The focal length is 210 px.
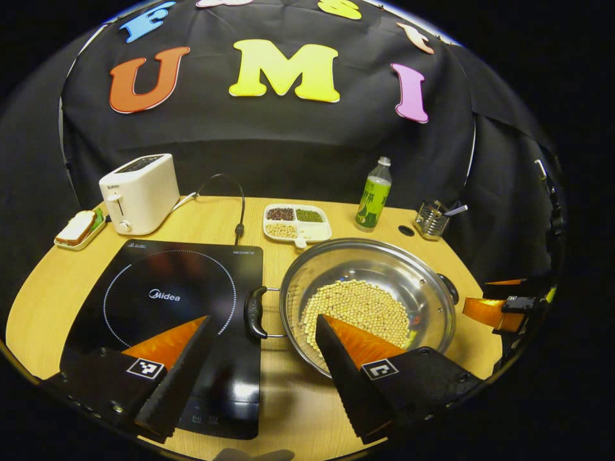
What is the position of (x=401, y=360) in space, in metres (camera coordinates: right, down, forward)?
(0.050, 0.070, 0.073)

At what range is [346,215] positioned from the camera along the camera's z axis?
0.524 meters

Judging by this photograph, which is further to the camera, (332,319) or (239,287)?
(239,287)

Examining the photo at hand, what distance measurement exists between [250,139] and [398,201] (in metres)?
0.568

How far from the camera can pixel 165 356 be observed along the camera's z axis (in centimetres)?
6.8

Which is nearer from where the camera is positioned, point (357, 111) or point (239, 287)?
point (239, 287)

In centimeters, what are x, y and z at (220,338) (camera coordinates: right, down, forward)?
(-8.5, 12.9, 17.1)

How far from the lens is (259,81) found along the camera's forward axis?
0.417 meters

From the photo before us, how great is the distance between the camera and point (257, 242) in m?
0.388

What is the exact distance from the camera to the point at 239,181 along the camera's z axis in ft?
1.910

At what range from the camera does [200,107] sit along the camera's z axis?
16.53 inches

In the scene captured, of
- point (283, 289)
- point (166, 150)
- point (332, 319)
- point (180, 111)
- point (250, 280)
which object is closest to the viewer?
point (332, 319)

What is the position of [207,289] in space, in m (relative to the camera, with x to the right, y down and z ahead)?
(-0.121, 0.083, 0.221)

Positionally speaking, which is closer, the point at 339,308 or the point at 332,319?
the point at 332,319

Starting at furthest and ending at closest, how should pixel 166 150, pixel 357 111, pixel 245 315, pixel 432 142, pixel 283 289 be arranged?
pixel 432 142, pixel 357 111, pixel 166 150, pixel 283 289, pixel 245 315

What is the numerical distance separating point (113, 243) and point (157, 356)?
409mm

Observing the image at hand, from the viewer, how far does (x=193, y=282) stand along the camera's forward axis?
0.225 meters

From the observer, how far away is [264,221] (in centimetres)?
43.3

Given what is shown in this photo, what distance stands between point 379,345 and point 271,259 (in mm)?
277

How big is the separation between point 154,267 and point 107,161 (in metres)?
0.571

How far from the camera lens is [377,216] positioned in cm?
44.9

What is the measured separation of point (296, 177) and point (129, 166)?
47.6 cm

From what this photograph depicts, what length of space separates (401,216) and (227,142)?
57.1 centimetres
